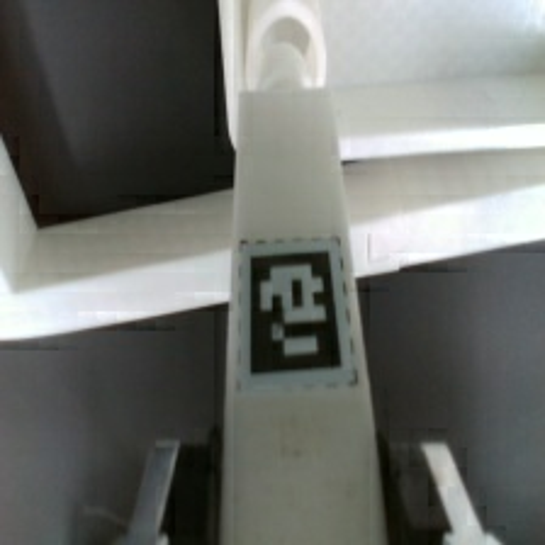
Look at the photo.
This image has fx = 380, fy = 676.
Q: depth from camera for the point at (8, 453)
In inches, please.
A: 12.3 in
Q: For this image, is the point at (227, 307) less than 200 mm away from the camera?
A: No
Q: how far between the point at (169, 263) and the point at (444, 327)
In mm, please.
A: 182 mm
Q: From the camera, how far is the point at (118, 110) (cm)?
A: 19.8 cm
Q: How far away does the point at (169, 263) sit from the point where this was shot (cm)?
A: 20.0 cm
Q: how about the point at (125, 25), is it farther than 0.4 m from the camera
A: No
